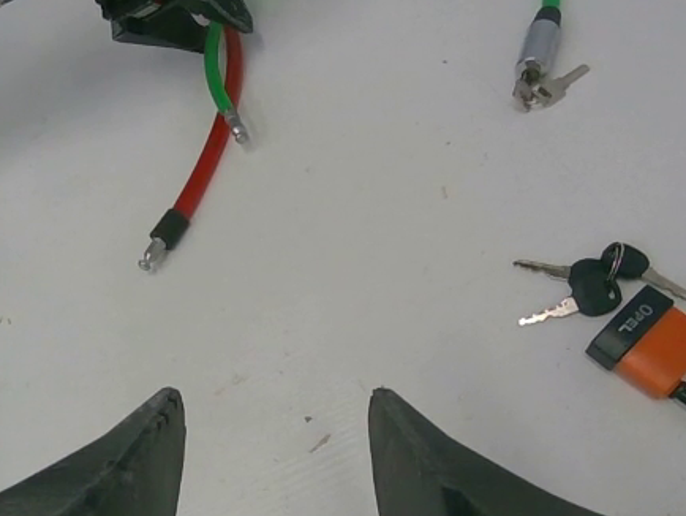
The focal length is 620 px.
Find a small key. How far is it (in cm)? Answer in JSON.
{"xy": [550, 91], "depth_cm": 40.9}
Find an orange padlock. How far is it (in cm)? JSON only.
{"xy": [652, 344], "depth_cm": 29.9}
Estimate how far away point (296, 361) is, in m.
0.375
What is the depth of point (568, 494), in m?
0.301
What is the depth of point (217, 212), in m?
0.446
